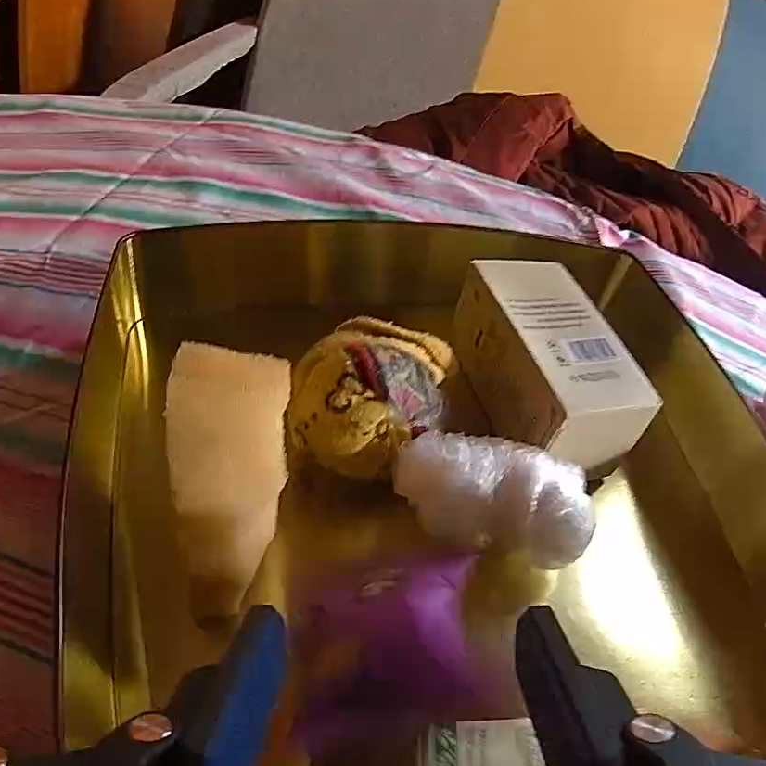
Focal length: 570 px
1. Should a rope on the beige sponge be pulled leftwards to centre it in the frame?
no
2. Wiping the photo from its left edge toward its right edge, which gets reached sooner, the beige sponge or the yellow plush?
the beige sponge
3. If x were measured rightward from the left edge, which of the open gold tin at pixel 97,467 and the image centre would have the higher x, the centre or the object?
the centre
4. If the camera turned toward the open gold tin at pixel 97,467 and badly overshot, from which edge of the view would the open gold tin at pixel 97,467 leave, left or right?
right
